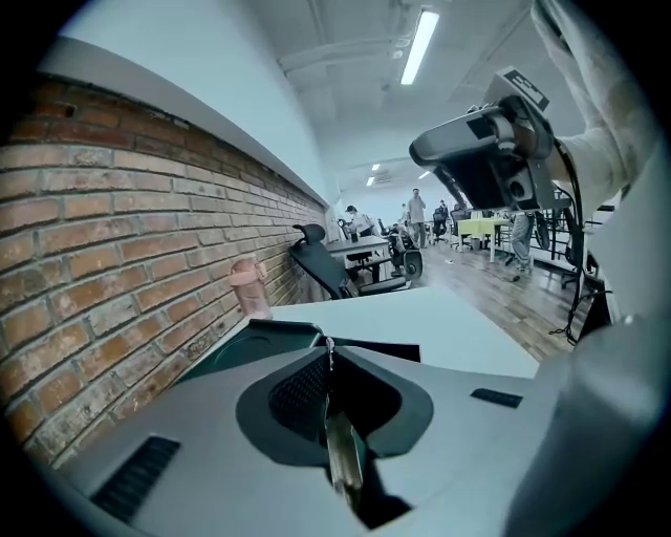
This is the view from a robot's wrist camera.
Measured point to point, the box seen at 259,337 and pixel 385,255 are 164.7cm apart.
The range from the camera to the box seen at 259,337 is 21.4cm.
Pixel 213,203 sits 48.2cm from the camera.
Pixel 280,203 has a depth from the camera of 107.5cm.
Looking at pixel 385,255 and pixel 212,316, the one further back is pixel 385,255.
